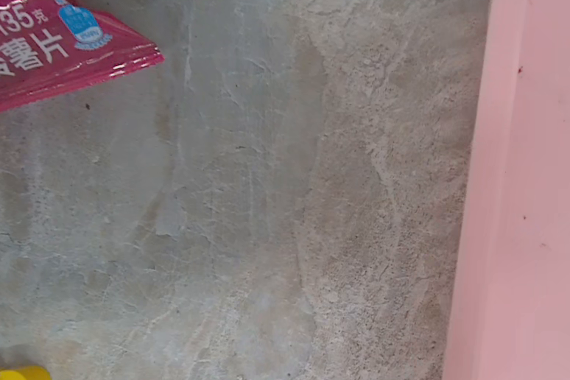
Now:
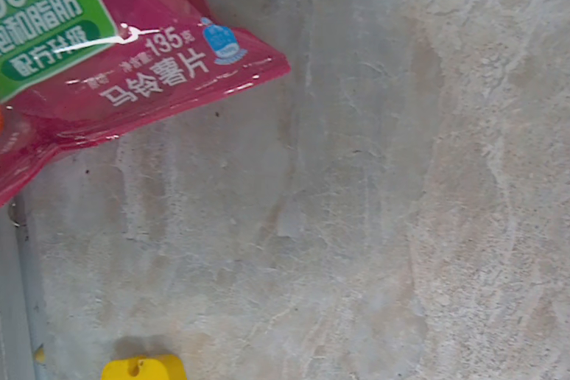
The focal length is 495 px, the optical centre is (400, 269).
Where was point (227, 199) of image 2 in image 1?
[100, 197]
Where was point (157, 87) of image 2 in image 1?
[7, 70]
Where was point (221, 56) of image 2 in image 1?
[82, 40]
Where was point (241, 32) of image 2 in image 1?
[104, 16]
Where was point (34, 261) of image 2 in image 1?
out of view
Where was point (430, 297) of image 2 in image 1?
[318, 293]
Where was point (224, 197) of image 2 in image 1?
[96, 195]
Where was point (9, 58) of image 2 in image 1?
out of view
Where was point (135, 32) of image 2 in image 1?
out of view
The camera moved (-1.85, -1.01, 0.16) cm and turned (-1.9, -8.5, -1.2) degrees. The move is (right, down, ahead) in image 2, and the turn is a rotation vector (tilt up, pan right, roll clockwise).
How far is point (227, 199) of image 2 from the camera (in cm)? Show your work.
In image 1: (100, 197)
Lens distortion: small
Without the rotation = (100, 197) rotated by (1.9, 8.5, 1.2) degrees = (193, 181)
Disparity in x = 193 − 227 = -34 px
Pixels from centre = 193 − 400 = -207 px
Depth = (focal length × move right − pixels from centre × move ahead) / disparity = (495 × (-1.85) − (-207) × 0.16) / (-34) = (-915.75 − (-33.12)) / (-34) = -882.63 / (-34) = 26.0 cm
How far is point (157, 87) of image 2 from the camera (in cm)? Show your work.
In image 1: (7, 70)
Lens distortion: small, but non-square pixels can throw off triangulation
Depth ≈ 20.9 cm
